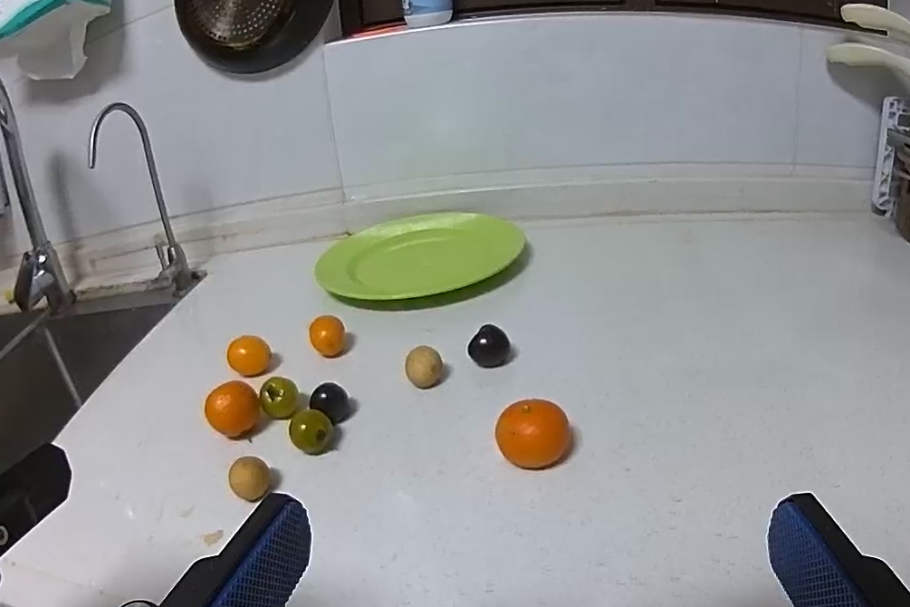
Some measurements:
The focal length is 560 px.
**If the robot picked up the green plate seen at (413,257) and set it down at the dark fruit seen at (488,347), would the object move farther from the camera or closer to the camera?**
Closer.

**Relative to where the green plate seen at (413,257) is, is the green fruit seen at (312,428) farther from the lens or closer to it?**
Closer.

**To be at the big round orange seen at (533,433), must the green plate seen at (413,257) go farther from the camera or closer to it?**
Closer.

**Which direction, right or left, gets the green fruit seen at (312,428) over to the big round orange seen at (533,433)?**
Right.

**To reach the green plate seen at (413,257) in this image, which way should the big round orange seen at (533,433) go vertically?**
Up.

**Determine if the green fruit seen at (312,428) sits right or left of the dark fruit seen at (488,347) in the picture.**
Left.

